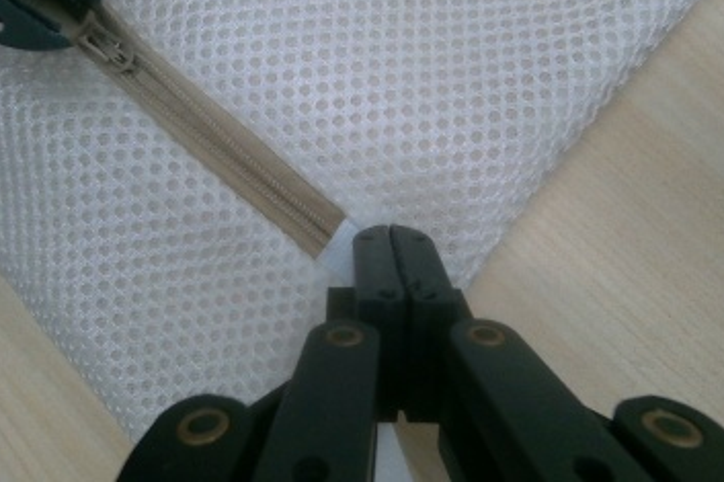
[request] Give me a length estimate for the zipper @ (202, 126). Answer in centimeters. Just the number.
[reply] 9.0
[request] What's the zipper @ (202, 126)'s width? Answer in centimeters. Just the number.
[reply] 1.5
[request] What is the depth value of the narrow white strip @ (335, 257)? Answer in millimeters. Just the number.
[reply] 105
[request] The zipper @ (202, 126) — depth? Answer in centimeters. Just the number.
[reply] 11.8
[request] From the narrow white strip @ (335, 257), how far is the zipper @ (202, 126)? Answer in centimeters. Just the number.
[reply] 5.1
